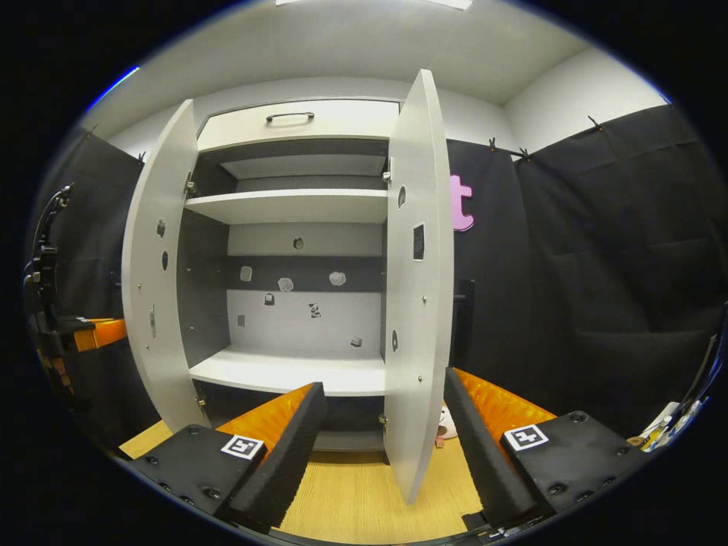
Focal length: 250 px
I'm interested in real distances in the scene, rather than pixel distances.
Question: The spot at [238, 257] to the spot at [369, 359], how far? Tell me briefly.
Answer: Around 283 mm, point to point.

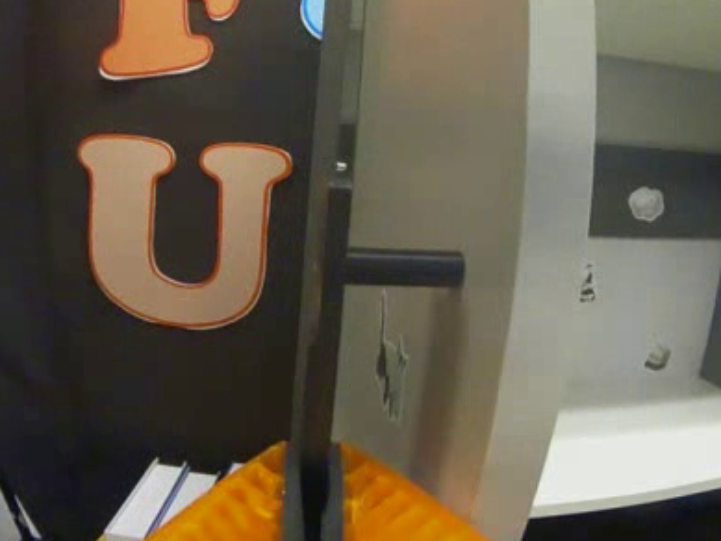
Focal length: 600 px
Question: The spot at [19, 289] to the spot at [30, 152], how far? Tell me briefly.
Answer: Around 63 mm, point to point.

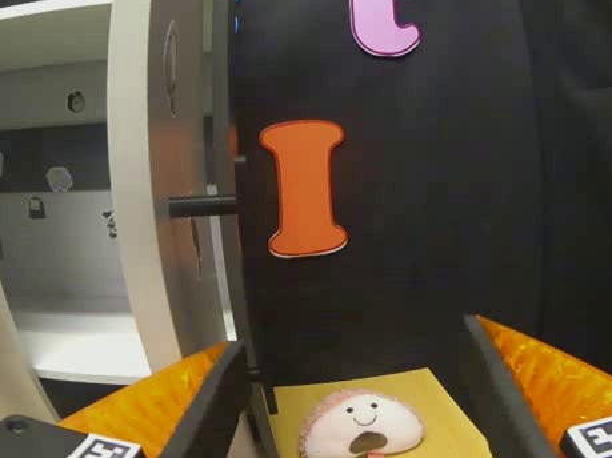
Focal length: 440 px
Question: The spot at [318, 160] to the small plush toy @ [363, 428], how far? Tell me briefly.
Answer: Around 301 mm, point to point.

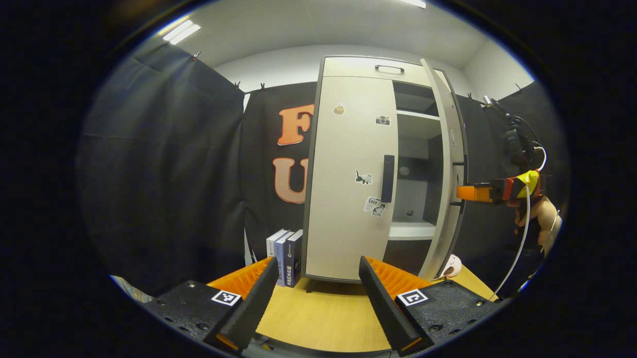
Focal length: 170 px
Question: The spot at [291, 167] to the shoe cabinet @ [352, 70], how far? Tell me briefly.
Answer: Around 735 mm, point to point.

